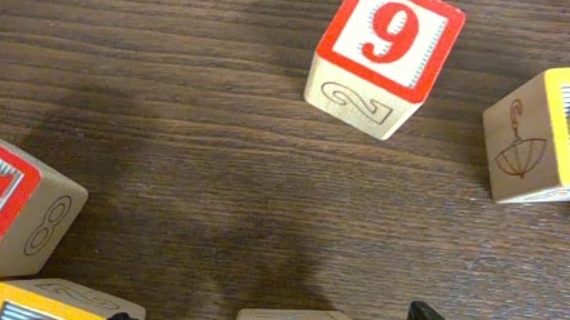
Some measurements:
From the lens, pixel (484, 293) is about 0.127 m away.
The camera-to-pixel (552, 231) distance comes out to 0.133 m.
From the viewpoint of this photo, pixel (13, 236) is 0.100 m away.
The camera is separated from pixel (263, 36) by 0.146 m.
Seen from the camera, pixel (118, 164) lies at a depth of 0.132 m.
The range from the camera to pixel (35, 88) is 0.138 m.
